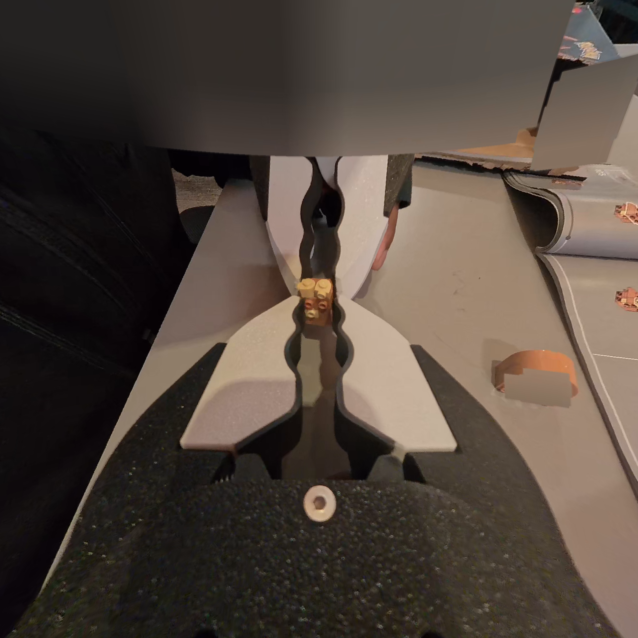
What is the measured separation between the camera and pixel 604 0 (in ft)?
6.05

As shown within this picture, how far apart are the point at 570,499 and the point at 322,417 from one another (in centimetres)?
13.5

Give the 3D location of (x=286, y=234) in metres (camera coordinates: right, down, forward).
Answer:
(-0.018, -0.049, 0.154)

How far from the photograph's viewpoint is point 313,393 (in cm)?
17.2

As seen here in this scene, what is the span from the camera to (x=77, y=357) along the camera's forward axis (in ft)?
0.49

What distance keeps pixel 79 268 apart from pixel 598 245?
1.171 feet

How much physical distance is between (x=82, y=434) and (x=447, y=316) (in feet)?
0.81

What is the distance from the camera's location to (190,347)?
0.19m

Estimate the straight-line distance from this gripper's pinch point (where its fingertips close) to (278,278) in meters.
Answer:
0.09

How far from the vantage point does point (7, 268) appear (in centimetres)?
12.0

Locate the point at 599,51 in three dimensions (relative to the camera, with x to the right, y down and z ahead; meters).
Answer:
(0.301, -0.287, 0.286)

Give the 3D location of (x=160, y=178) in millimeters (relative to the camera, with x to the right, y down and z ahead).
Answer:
(-134, -119, 227)

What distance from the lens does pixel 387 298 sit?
211 millimetres

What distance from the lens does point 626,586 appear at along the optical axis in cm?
12.1

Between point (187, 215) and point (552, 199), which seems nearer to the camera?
point (552, 199)

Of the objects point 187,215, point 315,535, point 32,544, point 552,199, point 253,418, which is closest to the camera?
point 315,535

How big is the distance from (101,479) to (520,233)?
32.1cm

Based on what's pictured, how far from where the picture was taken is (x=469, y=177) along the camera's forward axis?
29.8cm

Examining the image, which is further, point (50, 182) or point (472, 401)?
point (50, 182)

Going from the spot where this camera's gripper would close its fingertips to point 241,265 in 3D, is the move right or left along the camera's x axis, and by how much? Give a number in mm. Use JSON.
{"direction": "left", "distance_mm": 67}

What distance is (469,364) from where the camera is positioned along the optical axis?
0.18 meters

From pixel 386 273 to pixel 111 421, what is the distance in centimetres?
22.1

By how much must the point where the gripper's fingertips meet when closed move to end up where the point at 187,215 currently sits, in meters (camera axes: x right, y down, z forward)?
(-0.194, -0.144, 0.252)

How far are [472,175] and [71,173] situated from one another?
1.160 feet

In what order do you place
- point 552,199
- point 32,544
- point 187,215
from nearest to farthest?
point 32,544
point 552,199
point 187,215

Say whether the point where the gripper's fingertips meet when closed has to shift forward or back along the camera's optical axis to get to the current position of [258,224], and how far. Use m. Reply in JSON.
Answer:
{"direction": "forward", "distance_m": 0.118}

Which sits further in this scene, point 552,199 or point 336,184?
point 552,199
